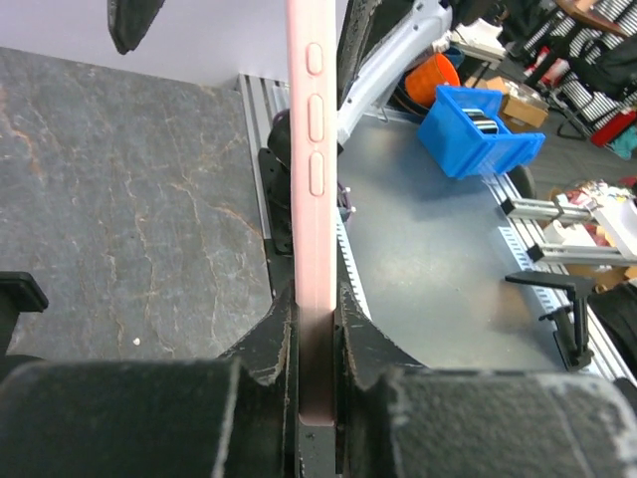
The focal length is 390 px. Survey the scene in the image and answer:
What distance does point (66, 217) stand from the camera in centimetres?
44.6

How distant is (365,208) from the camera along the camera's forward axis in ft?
2.109

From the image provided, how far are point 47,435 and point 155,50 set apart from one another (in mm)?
749

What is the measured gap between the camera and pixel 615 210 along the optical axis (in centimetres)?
85.0

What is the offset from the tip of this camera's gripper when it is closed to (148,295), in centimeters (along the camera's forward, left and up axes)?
(27.9, 19.2, -4.2)

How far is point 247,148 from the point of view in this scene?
2.053 ft

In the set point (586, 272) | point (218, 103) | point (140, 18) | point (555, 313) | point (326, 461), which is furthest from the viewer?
point (586, 272)

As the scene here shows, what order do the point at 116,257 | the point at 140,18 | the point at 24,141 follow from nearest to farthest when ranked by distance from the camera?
the point at 140,18 < the point at 116,257 < the point at 24,141

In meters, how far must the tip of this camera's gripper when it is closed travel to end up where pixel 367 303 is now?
0.391

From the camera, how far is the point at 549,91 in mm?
3905

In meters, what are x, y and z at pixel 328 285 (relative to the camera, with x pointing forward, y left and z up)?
(0.108, -0.001, -0.012)

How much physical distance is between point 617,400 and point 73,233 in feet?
1.675

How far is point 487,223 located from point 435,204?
0.115 metres

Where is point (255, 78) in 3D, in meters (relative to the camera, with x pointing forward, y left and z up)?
(0.749, 0.133, 0.312)

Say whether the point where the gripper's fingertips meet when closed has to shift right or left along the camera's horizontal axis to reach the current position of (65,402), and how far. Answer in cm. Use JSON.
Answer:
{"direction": "left", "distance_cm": 2.0}

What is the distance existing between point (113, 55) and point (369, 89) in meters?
0.451

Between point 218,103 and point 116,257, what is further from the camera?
point 218,103

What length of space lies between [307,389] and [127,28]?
5.83 inches

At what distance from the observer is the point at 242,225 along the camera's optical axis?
0.532 metres

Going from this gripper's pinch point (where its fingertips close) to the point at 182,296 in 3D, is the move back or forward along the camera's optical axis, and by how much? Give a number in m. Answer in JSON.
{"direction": "forward", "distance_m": 0.293}

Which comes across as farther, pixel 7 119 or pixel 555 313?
pixel 555 313

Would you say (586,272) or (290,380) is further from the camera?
(586,272)

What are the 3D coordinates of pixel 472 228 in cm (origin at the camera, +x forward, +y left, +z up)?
(71.7, -27.2, 2.2)

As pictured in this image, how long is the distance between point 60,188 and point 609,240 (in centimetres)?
104.8

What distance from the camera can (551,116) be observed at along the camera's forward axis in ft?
12.075

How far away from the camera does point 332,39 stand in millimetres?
89

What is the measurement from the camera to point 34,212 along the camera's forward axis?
436 millimetres
